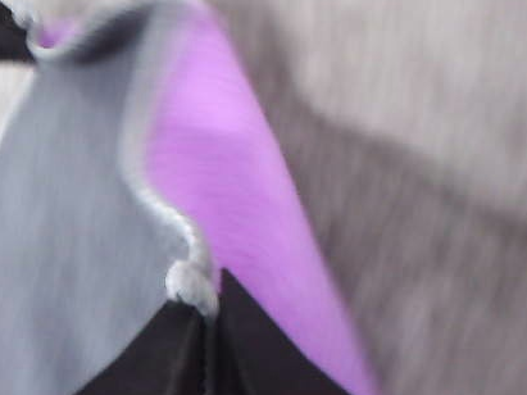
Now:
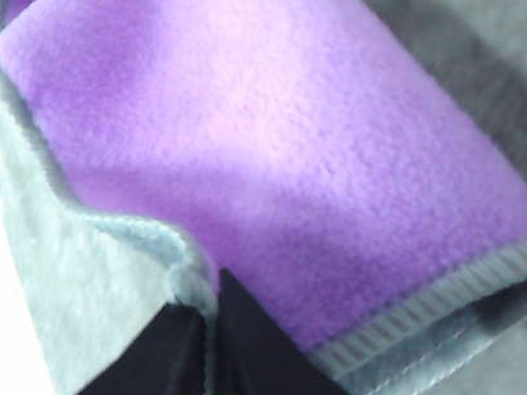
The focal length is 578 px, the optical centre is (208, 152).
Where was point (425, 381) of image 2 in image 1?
out of view
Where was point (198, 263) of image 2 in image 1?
moved
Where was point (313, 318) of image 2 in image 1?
out of view
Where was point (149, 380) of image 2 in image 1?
on the gripper
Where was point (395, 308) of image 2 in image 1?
out of view
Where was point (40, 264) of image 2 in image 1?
out of view
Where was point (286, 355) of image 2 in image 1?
on the gripper
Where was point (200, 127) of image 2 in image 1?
out of view
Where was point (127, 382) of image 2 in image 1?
on the gripper
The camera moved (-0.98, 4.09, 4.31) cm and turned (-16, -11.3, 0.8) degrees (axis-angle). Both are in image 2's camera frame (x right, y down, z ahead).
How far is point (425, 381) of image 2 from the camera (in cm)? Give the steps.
In image 1: out of view, so can't triangulate
Estimated depth ≈ 12.5 cm
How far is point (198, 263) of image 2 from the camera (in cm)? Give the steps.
In image 1: it moved, so can't triangulate
Estimated depth ≈ 11.2 cm
